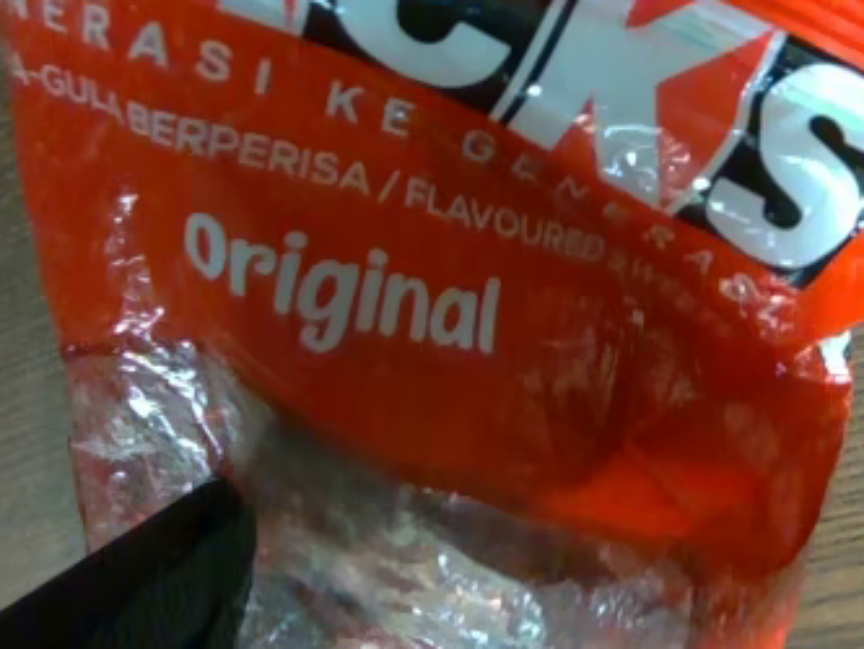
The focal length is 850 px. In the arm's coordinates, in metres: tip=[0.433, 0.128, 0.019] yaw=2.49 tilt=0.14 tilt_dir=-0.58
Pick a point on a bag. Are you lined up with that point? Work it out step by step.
Bag: pixel (556, 68)
Going straight down, the gripper lands at: (556, 530)
Gap right in the picture ≈ 0.000 m
Gap up in the picture ≈ 0.053 m
Picture right, in the arm's axes = (cos(yaw), sin(yaw)) = (cos(2.49), sin(2.49)) = (-0.795, 0.606)
Picture up, in the arm's axes = (-sin(yaw), cos(yaw)) = (-0.606, -0.795)
Move = gap right · picture right + gap up · picture up = 0.000 · (-0.795, 0.606) + 0.053 · (-0.606, -0.795) = (-0.032, -0.042) m
New position = tip + move = (0.433, 0.128) + (-0.032, -0.042) = (0.401, 0.086) m
Length of the move = √((-0.032)² + (-0.042)²) = 0.053 m
Lined up (within 0.02 m)? 0.053 ≥ 0.02, so no
